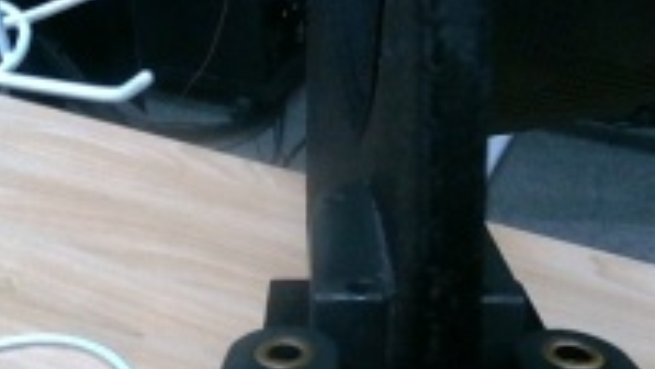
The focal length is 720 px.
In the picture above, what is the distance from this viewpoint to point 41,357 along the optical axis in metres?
0.380

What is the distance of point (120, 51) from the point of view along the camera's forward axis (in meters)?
1.718

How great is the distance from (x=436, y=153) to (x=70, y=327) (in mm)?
384

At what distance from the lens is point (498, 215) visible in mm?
1495

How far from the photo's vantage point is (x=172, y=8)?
5.370 ft

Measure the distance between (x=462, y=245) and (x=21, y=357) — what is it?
1.230ft

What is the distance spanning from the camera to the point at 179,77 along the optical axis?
68.21 inches

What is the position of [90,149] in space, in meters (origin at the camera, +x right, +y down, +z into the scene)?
(-0.187, -0.027, 0.562)

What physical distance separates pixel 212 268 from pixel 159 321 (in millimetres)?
53

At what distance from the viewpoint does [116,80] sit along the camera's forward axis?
172.5 cm

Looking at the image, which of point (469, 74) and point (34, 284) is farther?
point (34, 284)

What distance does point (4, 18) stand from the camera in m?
0.230

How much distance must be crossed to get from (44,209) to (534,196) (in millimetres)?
1244

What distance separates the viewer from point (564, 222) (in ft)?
4.872

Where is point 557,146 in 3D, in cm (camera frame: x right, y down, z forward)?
(55.5, -9.0, 173.9)

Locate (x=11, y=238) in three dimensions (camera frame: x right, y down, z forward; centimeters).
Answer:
(-20.9, 3.6, 46.8)

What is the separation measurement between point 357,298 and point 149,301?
0.364 metres

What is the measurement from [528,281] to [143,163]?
0.296 metres

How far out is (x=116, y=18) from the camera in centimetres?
166.8
